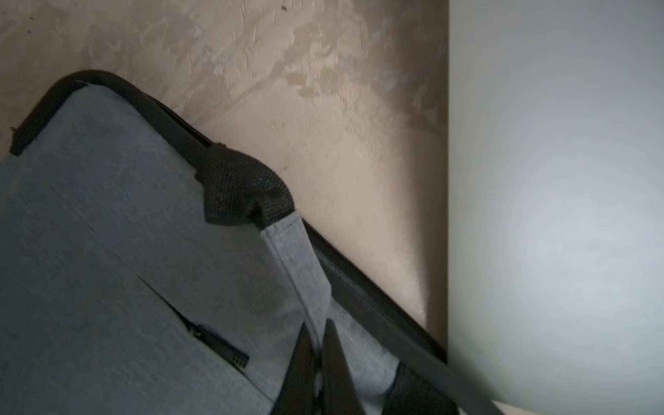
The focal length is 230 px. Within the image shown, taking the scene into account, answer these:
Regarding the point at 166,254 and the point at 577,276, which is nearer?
the point at 577,276

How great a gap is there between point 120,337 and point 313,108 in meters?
0.170

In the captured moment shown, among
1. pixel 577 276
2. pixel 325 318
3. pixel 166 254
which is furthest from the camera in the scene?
pixel 166 254

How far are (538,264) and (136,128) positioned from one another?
0.236m

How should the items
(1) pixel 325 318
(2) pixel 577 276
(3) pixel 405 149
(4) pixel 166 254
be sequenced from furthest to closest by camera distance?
(3) pixel 405 149 > (4) pixel 166 254 > (2) pixel 577 276 > (1) pixel 325 318

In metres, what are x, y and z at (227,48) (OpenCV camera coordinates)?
(-0.076, -0.108, 0.165)

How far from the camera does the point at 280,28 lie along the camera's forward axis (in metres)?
0.165

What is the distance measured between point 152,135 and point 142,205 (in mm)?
44

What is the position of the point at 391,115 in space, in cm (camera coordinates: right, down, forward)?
(4.0, -5.8, 15.7)

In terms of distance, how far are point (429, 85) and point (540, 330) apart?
14.5 cm

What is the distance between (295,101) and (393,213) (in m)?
0.098

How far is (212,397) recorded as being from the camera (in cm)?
12.2

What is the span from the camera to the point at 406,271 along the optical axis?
5.99 inches

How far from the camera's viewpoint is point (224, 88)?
0.164m

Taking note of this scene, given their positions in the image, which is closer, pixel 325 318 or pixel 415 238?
pixel 325 318

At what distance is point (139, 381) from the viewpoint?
12.4cm

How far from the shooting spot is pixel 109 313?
127 millimetres

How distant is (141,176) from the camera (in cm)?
13.9

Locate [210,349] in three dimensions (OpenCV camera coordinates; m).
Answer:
(-0.065, 0.071, 0.124)

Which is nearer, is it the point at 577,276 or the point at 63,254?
the point at 577,276

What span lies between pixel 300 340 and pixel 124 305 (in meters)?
0.116

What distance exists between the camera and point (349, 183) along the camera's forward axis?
0.154 meters

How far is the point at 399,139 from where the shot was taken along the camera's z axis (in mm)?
154
